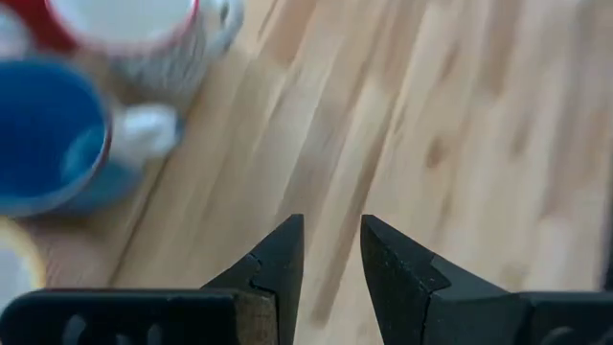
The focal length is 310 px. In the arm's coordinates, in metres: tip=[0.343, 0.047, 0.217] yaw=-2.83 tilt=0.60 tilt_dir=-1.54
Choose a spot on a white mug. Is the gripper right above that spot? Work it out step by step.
White mug: pixel (149, 34)
Going straight down, the gripper lands at: (280, 241)
Offset right in the image ~ -0.094 m
Offset up in the image ~ 0.116 m
Image right, in the arm's axes = (cos(yaw), sin(yaw)) = (cos(-2.83), sin(-2.83)) = (-0.952, -0.307)
Image up, in the arm's axes = (-sin(yaw), cos(yaw)) = (0.307, -0.952)
Move = offset right * image right + offset up * image up = -0.094 * (-0.952, -0.307) + 0.116 * (0.307, -0.952) = (0.125, -0.082) m
Goal = tip + move = (0.343, 0.047) + (0.125, -0.082) = (0.468, -0.035) m
Distance to move = sqrt(0.125**2 + (-0.082)**2) = 0.149 m
Lined up (within 0.02 m)? 0.149 >= 0.02, so no
